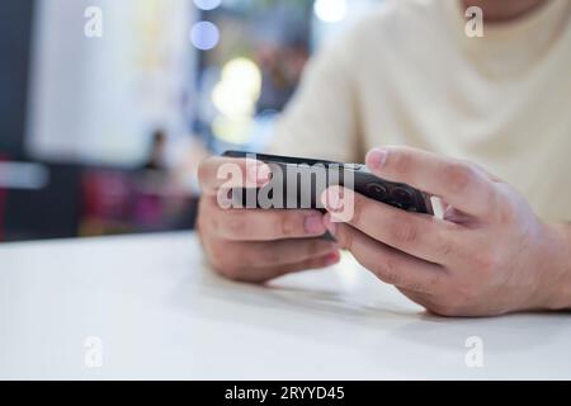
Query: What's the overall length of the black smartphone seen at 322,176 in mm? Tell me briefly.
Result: 150mm.
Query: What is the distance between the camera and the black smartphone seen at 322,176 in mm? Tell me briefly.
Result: Approximately 666mm.
